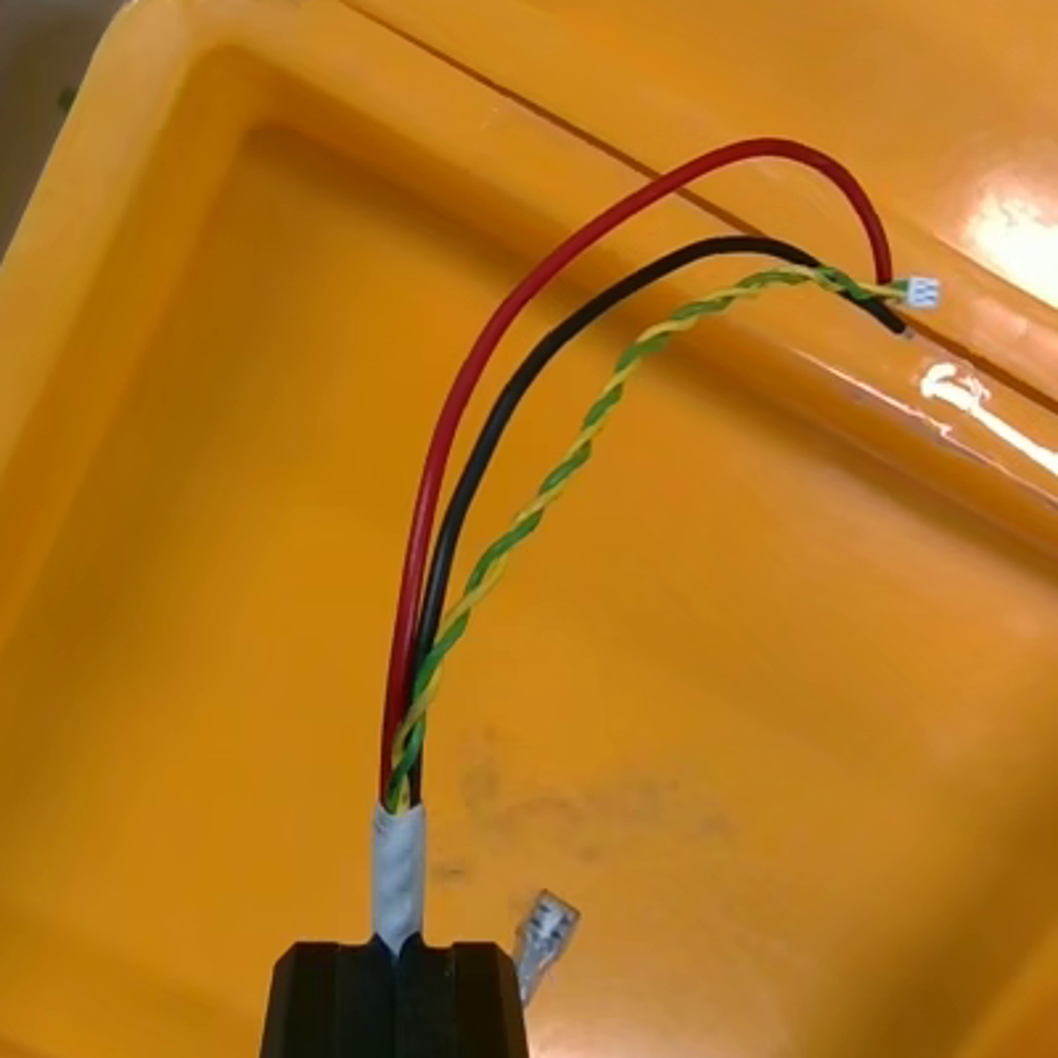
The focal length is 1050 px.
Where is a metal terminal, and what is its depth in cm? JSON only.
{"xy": [548, 929], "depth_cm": 29.3}
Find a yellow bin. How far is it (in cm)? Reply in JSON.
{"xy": [786, 712], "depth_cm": 28.2}
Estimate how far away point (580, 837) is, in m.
0.289
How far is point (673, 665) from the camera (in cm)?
27.9
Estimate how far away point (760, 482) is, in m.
0.269
